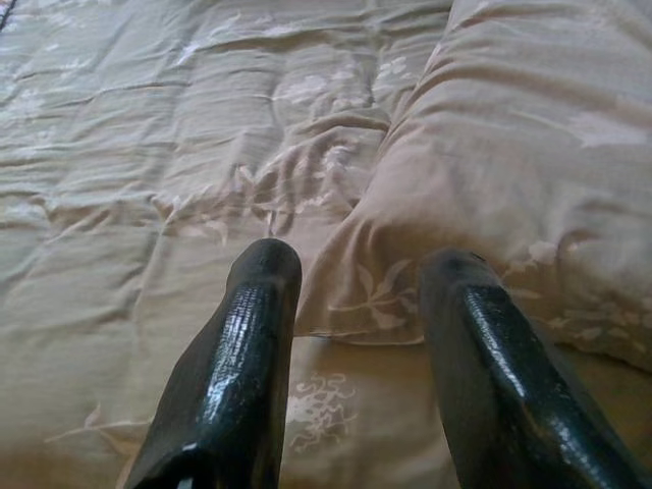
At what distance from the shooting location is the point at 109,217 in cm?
47.7

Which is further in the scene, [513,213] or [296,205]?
[296,205]

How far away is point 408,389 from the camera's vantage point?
0.33m

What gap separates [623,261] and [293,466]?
0.27 m

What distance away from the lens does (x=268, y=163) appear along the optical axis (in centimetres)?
49.7

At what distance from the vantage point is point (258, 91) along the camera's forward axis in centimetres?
59.3

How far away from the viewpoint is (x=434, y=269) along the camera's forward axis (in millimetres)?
92

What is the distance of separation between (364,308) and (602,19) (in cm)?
36.8

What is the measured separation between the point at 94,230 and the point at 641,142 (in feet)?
1.73

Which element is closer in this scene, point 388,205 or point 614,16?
point 388,205

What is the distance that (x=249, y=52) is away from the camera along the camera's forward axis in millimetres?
647

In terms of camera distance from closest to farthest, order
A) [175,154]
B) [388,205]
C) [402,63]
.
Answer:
1. [388,205]
2. [175,154]
3. [402,63]

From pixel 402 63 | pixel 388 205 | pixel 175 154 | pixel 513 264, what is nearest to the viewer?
pixel 513 264

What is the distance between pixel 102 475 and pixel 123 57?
2.046 feet

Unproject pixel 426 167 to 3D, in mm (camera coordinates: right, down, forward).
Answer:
(78, -59, 316)

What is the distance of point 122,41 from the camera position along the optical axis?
2.312 ft

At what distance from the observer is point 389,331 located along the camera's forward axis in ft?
1.09

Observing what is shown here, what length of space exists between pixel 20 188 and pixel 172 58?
30.4cm

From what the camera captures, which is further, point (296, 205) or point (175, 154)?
point (175, 154)

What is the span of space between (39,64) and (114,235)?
1.458ft

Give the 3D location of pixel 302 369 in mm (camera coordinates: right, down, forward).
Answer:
(-21, 108, 350)

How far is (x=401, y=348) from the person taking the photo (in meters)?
0.35

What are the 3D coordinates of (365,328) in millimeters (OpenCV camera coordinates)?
(32, 69, 333)
